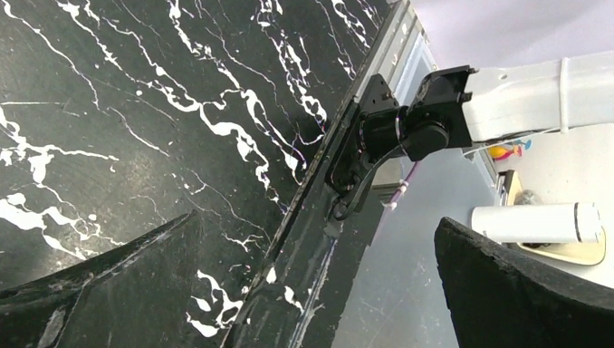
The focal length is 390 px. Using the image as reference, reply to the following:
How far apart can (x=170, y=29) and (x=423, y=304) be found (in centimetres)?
50.4

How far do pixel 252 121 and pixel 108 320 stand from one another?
301 millimetres

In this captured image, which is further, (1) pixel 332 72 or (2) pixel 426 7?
(2) pixel 426 7

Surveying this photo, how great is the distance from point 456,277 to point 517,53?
0.67m

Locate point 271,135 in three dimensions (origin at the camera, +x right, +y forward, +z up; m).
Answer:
(-0.035, 0.393, 0.038)

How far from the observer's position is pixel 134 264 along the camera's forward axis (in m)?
0.10

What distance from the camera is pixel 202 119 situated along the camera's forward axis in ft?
1.10

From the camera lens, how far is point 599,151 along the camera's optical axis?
258.6 centimetres

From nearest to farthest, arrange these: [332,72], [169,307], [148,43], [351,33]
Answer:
[169,307]
[148,43]
[332,72]
[351,33]

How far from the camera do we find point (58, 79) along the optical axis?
0.850 feet

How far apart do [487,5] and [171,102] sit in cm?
53.6

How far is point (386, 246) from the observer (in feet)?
1.73

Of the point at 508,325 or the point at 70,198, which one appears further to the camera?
the point at 70,198

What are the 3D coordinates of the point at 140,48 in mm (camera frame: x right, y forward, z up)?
(-127, 303, 96)

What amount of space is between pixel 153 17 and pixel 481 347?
320 mm

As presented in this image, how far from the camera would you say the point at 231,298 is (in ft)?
1.10

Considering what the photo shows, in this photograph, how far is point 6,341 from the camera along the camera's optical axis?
0.06 metres

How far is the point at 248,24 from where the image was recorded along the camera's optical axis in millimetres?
388

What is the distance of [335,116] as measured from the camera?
0.47 m

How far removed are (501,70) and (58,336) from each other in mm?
421

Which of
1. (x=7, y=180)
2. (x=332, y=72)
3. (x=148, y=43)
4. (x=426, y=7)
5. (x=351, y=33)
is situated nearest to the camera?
(x=7, y=180)

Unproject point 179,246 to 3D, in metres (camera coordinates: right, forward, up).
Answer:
(-0.041, 0.129, -0.023)
